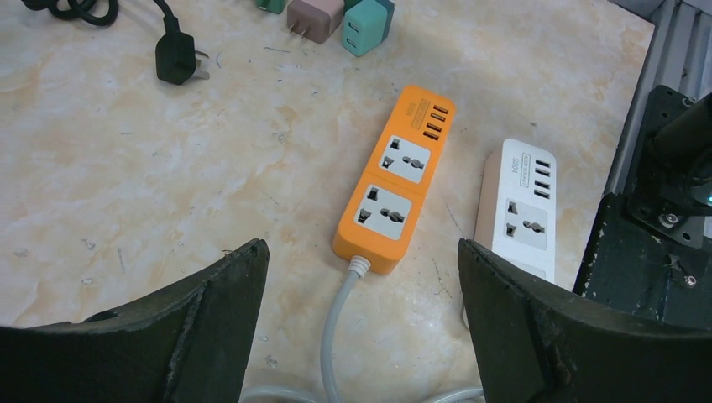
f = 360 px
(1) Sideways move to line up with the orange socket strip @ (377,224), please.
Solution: 1.0 centimeters to the right
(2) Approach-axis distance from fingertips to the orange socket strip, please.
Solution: 6.5 centimeters
